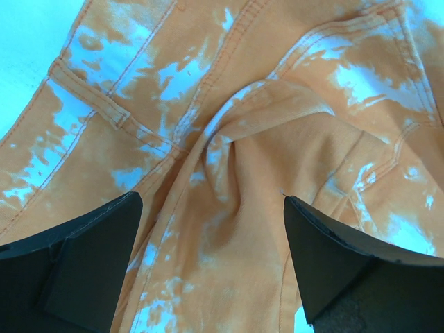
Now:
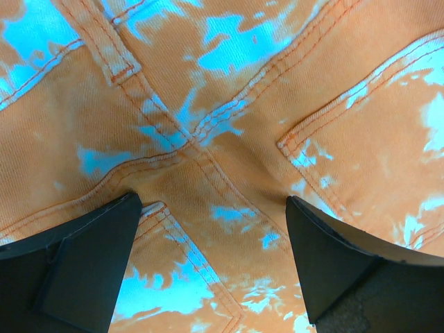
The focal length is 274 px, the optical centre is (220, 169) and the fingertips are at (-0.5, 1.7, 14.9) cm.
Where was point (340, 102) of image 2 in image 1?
[261, 88]
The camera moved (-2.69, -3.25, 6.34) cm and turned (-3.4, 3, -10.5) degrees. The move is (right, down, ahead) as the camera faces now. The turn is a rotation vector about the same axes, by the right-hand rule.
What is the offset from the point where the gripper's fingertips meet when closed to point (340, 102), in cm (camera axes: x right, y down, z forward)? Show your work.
Same point in image 1: (261, 88)
Lens distortion: small
Corrected for the turn = (261, 88) rotated by (3.4, -3, 10.5) degrees = (263, 78)
Shift in x = 263 − 340 = -77 px
Pixels from centre = 263 − 220 = 43 px
Depth = (focal length × move right − pixels from centre × move ahead) ÷ shift = (274 × (-2.69) − 43 × 6.34) ÷ (-77) = (-737.06 − 272.62) ÷ (-77) = -1009.68 ÷ (-77) = 13.1 cm
Right of the camera = (x − centre x) × depth ÷ focal length = (340 − 220) × 13.1 ÷ 274 = 5.7 cm
Down from the camera = (y − centre y) × depth ÷ focal length = (102 − 169) × 13.1 ÷ 274 = -3.2 cm
Offset = (right, down, depth) − fingertips = (5.7, -3.2, 13.1) − (-0.5, 1.7, 14.9) = (6.2, -4.9, -1.8) cm
Would closing now pinch that exact spot? no
